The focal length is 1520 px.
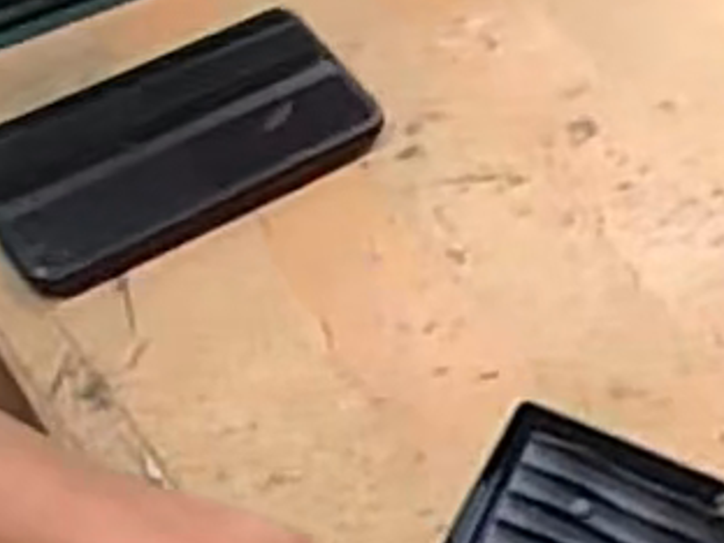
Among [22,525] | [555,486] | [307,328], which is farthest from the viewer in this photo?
[307,328]

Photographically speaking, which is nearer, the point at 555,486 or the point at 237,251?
the point at 555,486

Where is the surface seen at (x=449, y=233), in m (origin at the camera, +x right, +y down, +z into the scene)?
(0.034, -0.015, 0.591)

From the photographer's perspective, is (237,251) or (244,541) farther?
(237,251)

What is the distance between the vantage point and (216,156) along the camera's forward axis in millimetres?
598

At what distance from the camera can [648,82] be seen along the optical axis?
2.160 feet

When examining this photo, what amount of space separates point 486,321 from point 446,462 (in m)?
0.064

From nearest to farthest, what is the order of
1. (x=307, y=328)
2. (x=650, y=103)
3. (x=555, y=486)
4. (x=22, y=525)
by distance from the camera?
(x=22, y=525) < (x=555, y=486) < (x=307, y=328) < (x=650, y=103)

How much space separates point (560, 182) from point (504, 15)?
10.0 cm

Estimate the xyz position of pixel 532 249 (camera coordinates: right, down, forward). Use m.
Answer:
(0.066, -0.009, 0.592)

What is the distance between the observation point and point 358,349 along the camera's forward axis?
553 millimetres

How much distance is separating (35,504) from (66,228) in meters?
0.176

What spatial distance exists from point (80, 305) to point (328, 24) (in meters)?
0.181

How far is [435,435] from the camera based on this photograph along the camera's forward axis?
1.751 ft

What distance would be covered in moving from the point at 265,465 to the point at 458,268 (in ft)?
0.381

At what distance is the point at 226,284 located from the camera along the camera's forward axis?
0.565m

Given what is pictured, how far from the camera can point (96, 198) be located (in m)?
0.576

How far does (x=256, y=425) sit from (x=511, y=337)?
10.3 centimetres

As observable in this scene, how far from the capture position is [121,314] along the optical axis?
1.812 feet

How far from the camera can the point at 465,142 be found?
0.627m

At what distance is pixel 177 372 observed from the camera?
0.538 metres

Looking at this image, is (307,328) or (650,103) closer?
(307,328)

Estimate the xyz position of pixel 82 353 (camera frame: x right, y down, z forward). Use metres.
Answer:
(-0.098, 0.029, 0.532)
